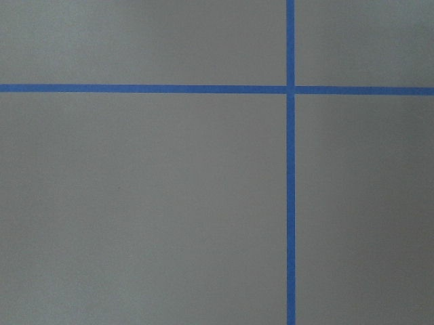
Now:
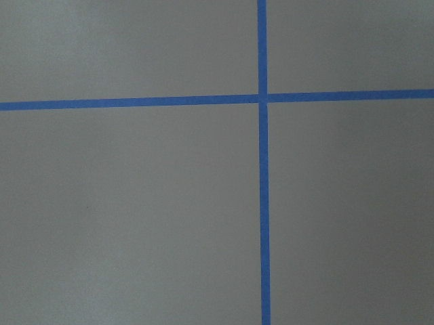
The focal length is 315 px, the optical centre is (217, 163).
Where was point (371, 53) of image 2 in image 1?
[389, 53]
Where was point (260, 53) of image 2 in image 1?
[289, 48]
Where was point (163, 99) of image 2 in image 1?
[196, 87]
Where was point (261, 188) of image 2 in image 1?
[287, 174]
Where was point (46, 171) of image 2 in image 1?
[77, 153]
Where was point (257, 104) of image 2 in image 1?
[285, 95]
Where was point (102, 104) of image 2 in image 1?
[136, 90]
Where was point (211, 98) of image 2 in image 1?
[242, 88]
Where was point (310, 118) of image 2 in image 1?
[334, 109]
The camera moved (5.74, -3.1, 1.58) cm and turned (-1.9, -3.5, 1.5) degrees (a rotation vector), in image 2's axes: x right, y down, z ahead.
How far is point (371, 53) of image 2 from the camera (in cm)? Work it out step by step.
Same point in image 1: (389, 53)
Lens distortion: small
Without the rotation = (389, 53) rotated by (1.9, 3.5, -1.5) degrees = (414, 32)
Shift in x = 414 − 371 = 43 px
Pixels from centre = 414 − 217 = 197 px
Depth = (focal length × move right − pixels from centre × move ahead) ÷ shift = (315 × 5.74 − 197 × 1.58) ÷ 43 = (1808.1 − 311.26) ÷ 43 = 1496.84 ÷ 43 = 34.8 cm
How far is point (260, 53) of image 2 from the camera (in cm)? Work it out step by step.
Same point in image 1: (289, 48)
Lens distortion: small
Without the rotation = (289, 48) rotated by (1.9, 3.5, -1.5) degrees = (307, 32)
Shift in x = 307 − 260 = 47 px
Pixels from centre = 307 − 217 = 90 px
Depth = (focal length × move right − pixels from centre × move ahead) ÷ shift = (315 × 5.74 − 90 × 1.58) ÷ 47 = (1808.1 − 142.2) ÷ 47 = 1665.9 ÷ 47 = 35.4 cm
